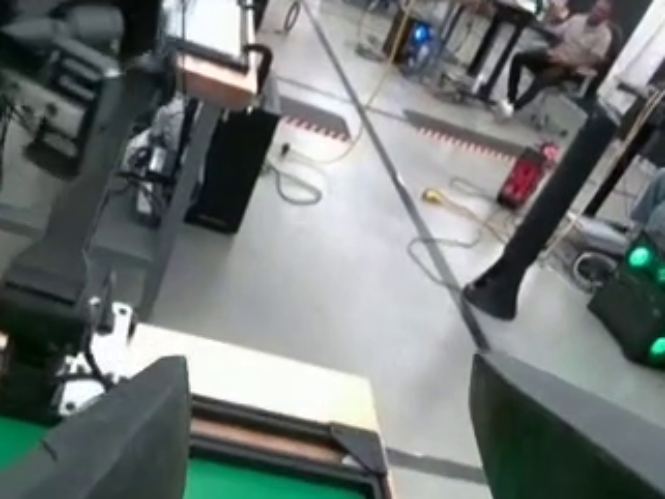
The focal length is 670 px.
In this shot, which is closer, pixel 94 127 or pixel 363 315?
pixel 94 127

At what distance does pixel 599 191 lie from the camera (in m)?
4.555

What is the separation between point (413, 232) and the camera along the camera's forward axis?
11.877 feet

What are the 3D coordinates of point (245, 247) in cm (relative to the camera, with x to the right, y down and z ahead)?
(-37.6, -0.8, 281.0)

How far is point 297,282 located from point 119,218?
2.649ft

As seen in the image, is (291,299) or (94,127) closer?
(94,127)

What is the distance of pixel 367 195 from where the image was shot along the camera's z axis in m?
3.839

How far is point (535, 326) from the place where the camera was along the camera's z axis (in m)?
3.246

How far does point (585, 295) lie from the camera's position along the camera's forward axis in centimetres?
379.7

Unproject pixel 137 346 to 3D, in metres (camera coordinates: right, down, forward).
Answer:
(-0.226, 0.113, 0.749)

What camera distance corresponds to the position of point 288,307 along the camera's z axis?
2560 mm

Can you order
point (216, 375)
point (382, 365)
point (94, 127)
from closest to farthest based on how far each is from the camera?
1. point (94, 127)
2. point (216, 375)
3. point (382, 365)

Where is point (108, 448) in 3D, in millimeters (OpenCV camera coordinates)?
(-24, 21, 68)

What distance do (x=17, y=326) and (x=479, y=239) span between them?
11.605ft

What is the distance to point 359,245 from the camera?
127.97 inches

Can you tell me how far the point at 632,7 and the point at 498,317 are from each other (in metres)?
3.252

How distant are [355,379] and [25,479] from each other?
2.672ft

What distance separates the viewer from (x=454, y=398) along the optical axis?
249.4cm

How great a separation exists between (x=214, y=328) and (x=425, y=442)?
79.4 cm

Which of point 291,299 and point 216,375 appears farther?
point 291,299

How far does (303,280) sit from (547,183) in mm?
1162

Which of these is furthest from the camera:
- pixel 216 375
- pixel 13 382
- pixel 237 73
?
pixel 237 73

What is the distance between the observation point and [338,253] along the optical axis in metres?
3.109
